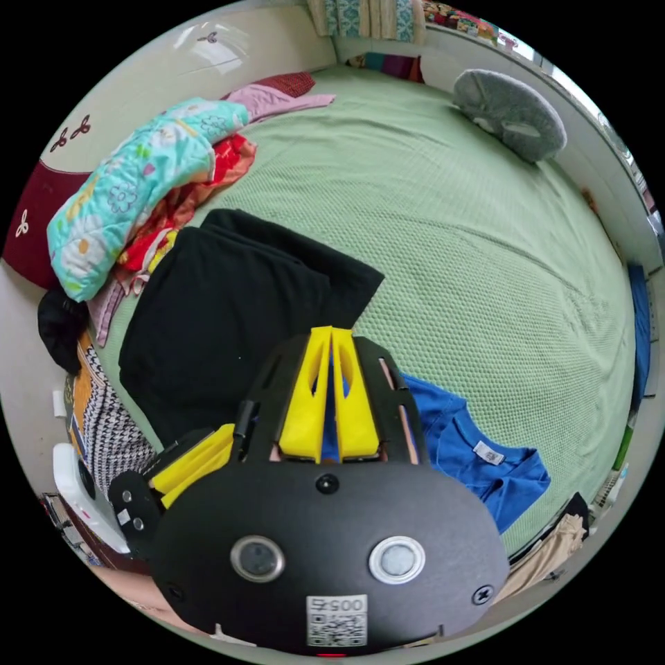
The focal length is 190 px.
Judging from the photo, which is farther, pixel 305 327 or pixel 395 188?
pixel 395 188

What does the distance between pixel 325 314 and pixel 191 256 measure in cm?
19.6

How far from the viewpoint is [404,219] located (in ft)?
0.76

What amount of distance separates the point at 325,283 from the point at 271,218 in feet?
0.54

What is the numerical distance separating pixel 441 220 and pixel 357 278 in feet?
0.57

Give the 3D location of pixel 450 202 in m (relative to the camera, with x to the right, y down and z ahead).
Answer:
(0.185, -0.213, 0.232)

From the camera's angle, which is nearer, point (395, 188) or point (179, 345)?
point (179, 345)

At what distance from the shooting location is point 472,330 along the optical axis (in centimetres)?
20.6

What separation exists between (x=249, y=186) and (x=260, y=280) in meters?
0.25

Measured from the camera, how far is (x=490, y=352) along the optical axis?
0.658 feet

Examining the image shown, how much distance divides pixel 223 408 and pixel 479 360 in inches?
12.28

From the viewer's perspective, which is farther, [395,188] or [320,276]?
[395,188]

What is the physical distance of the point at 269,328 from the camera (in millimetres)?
192

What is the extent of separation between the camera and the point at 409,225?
23.0 cm

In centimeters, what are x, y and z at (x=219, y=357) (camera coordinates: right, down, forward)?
(-12.8, 2.3, 19.1)

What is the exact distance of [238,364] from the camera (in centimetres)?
19.1

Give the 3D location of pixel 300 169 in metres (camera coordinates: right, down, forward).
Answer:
(-0.063, -0.302, 0.271)

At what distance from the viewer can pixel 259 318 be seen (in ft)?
0.63

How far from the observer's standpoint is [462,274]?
0.22m

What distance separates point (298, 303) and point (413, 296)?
13.4 centimetres

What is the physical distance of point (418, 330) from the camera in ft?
0.70
